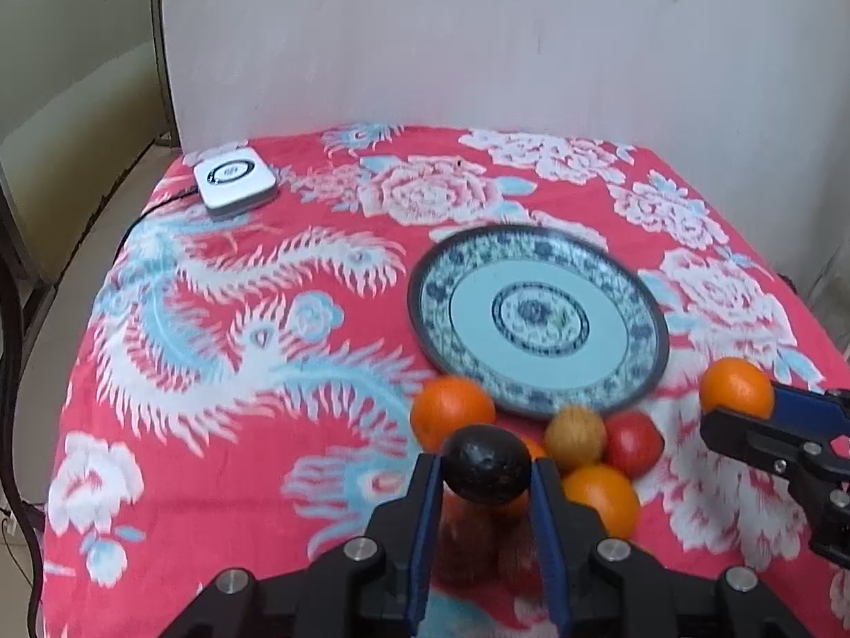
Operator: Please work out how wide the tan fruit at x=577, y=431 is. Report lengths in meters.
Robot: 0.025 meters
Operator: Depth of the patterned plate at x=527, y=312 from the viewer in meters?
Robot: 0.239 meters
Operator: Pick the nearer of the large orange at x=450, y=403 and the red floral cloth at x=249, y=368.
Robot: the large orange
